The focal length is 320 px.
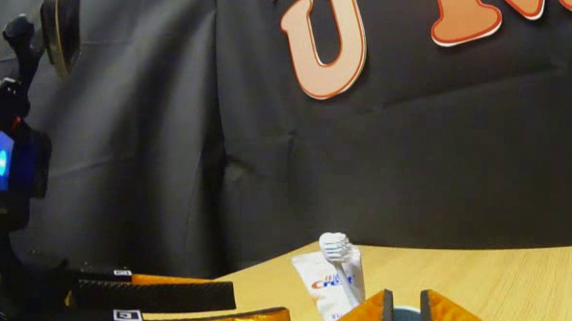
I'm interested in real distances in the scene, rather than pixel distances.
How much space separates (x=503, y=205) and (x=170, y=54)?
1053 millimetres

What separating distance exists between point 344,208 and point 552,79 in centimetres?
54.0

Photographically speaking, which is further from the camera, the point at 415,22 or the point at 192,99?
the point at 192,99

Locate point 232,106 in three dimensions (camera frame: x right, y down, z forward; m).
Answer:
(-0.180, -0.192, 0.975)

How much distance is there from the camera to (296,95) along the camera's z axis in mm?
766

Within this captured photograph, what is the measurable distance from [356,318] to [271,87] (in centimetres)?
80.3

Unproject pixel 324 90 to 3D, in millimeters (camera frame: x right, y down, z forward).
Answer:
(79, -177, 674)

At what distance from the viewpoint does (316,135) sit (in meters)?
0.730

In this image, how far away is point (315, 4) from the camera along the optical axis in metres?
0.643

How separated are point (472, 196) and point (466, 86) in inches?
8.20

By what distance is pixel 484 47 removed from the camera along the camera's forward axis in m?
0.348

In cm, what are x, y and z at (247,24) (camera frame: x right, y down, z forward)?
(-16.1, -48.6, 91.4)

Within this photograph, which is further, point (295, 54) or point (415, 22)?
point (295, 54)

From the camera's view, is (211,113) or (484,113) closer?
(484,113)

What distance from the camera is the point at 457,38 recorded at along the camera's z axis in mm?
379

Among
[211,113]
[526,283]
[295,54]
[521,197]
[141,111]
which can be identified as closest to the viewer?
[526,283]

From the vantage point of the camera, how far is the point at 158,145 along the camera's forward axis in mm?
915

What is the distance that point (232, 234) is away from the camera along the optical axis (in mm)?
1016

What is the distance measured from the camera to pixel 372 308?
125 mm

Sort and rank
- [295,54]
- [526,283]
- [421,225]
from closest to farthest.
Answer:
[526,283]
[421,225]
[295,54]

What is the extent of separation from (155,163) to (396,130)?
0.723 m

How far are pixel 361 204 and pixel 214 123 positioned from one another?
0.609m

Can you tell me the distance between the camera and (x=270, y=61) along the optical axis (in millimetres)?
842
